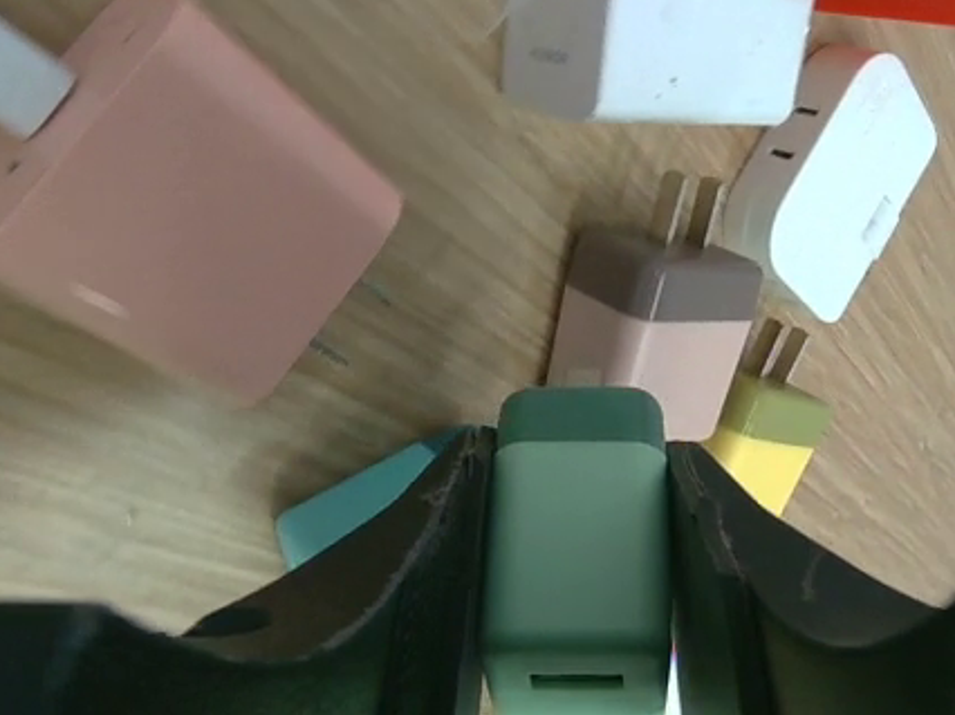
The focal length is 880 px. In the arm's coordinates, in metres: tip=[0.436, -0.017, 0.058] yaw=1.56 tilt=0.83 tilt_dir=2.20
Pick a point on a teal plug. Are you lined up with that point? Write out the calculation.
Teal plug: pixel (579, 550)
Going straight down, the gripper lands at: (433, 365)
Gap right in the picture ≈ -0.019 m, after correcting for the viewing angle (in raw pixels, the point is right of the landing spot)
Gap up in the picture ≈ 0.002 m
Picture right, in the arm's axes = (cos(yaw), sin(yaw)) = (cos(1.56), sin(1.56)) = (0.011, 1.000)
Picture up, in the arm's axes = (-sin(yaw), cos(yaw)) = (-1.000, 0.011)
Move = gap right · picture right + gap up · picture up = -0.019 · (0.011, 1.000) + 0.002 · (-1.000, 0.011) = (-0.002, -0.019) m
Target = tip + move = (0.436, -0.017) + (-0.002, -0.019) = (0.434, -0.036) m
Length of the move = √((-0.002)² + (-0.019)²) = 0.019 m
Lined up (within 0.02 m)? 0.019 < 0.02, so yes
